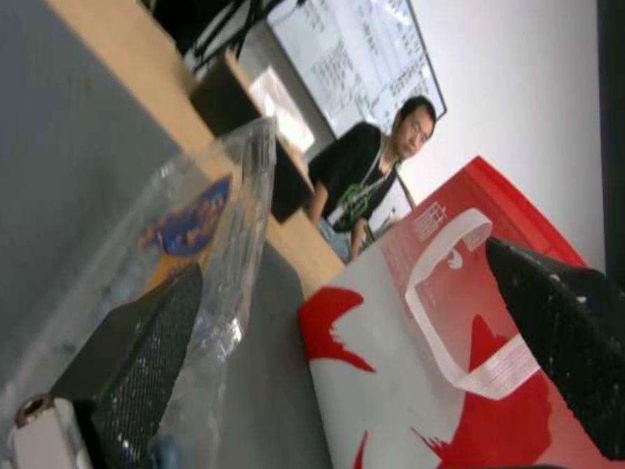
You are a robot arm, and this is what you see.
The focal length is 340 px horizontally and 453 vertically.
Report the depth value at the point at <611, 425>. ~7.2 centimetres.
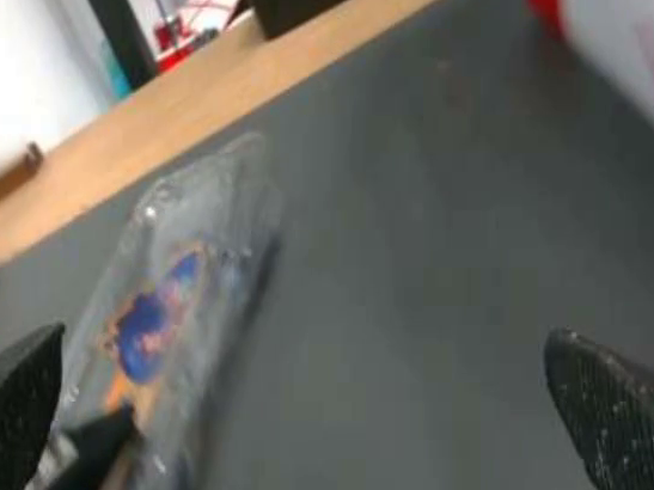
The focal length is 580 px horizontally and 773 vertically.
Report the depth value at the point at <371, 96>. ~41.9 centimetres.
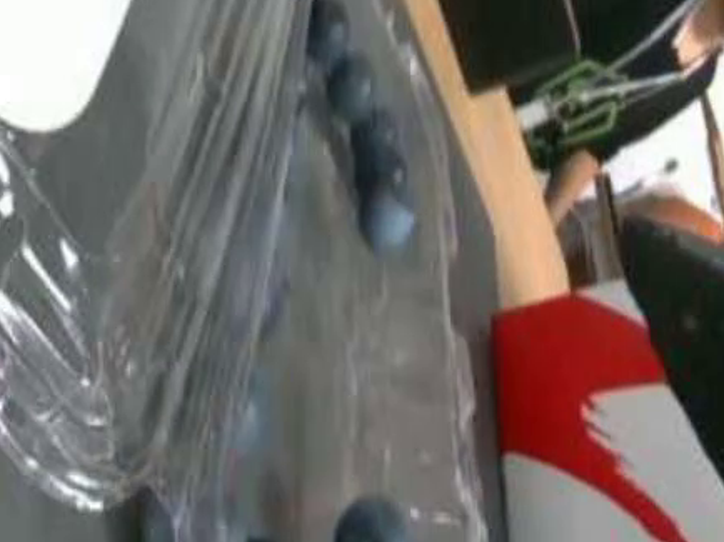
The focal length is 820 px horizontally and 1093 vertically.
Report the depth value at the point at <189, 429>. ~16.8 centimetres.
